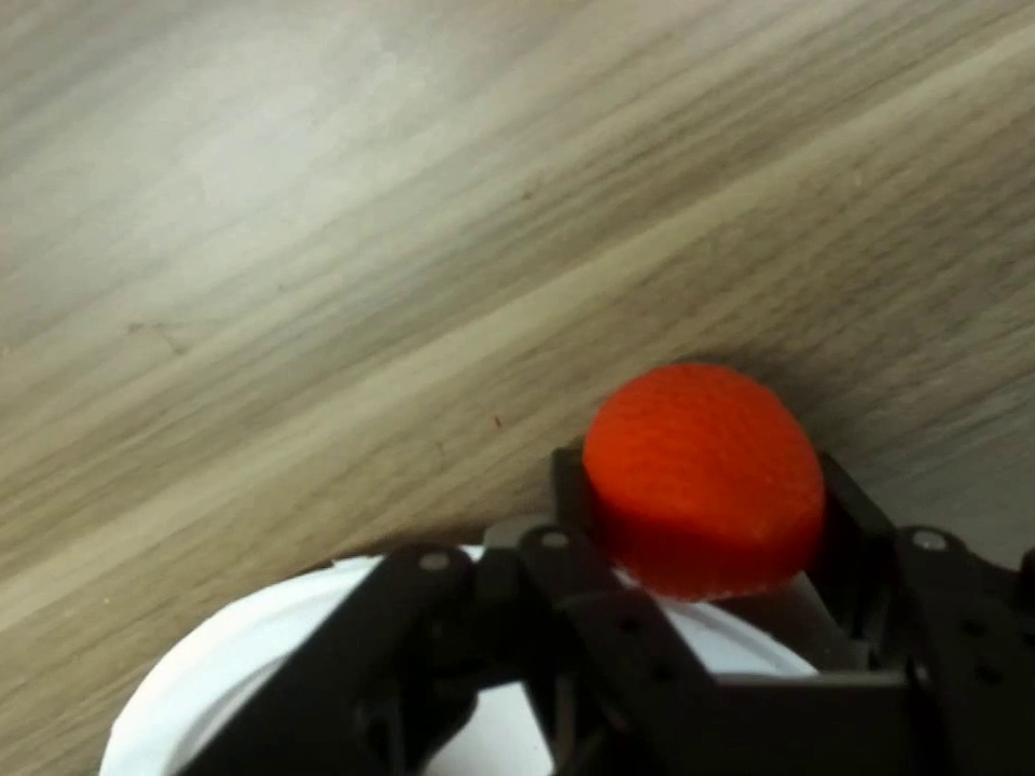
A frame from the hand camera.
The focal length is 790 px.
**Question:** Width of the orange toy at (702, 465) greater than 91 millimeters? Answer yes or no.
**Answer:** no

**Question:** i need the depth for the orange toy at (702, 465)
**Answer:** Maybe 14 centimeters.

